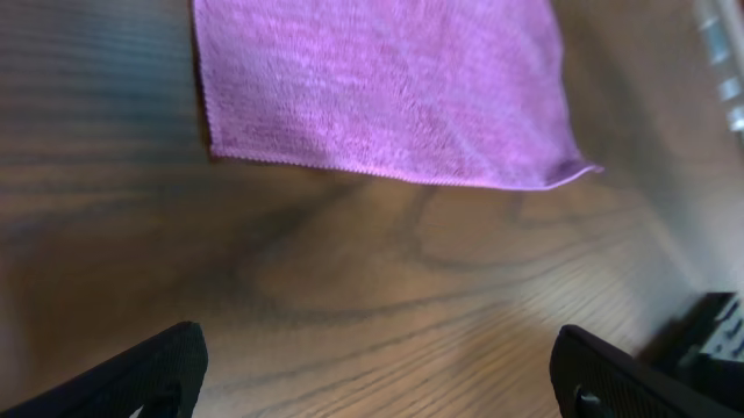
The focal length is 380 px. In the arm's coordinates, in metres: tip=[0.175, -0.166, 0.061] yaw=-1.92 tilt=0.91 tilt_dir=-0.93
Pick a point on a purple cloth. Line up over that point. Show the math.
Purple cloth: pixel (401, 88)
Where the gripper would land: (266, 329)
Gap right in the image ≈ 0.061 m
Gap up in the image ≈ 0.128 m
Image right, in the arm's axes = (cos(yaw), sin(yaw)) = (cos(-1.92), sin(-1.92)) = (-0.342, -0.940)
Image up, in the arm's axes = (-sin(yaw), cos(yaw)) = (0.940, -0.342)
Move = gap right × image right + gap up × image up = 0.061 × (-0.342, -0.940) + 0.128 × (0.940, -0.342) = (0.099, -0.101) m
Target = tip + move = (0.175, -0.166) + (0.099, -0.101) = (0.274, -0.267) m
Length of the move = √(0.099² + (-0.101)²) = 0.141 m
Lined up before moving (within 0.02 m)? 0.141 ≥ 0.02, so no
